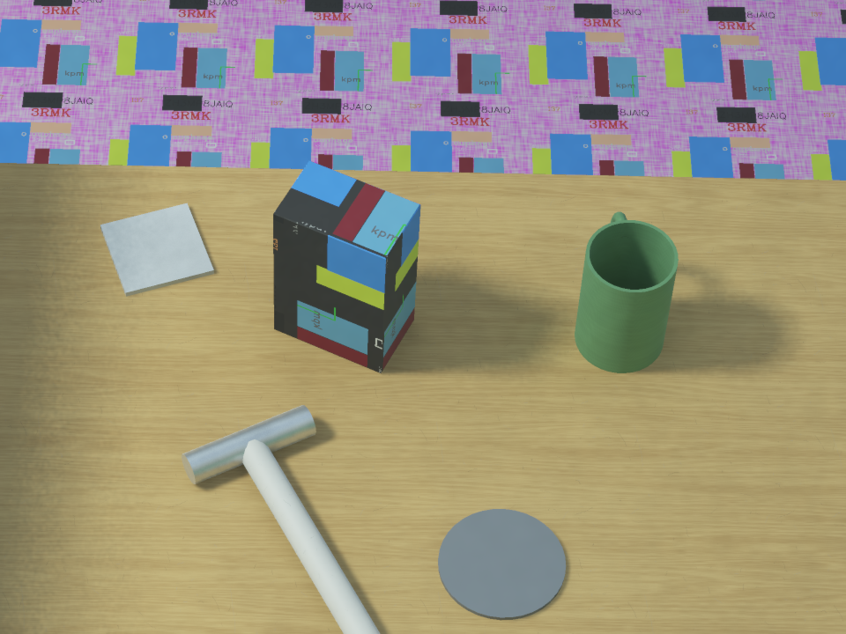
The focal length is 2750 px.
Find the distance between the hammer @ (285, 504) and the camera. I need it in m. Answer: About 2.22 m
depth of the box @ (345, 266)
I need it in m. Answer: About 2.24 m
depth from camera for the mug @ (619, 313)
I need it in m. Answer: About 2.27 m
